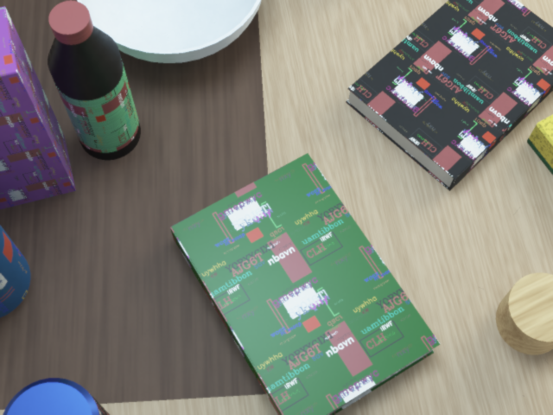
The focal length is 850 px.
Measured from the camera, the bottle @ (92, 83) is 65.6 cm away.
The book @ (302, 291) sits 69.1 cm from the camera.
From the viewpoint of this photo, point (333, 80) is 80.5 cm away.
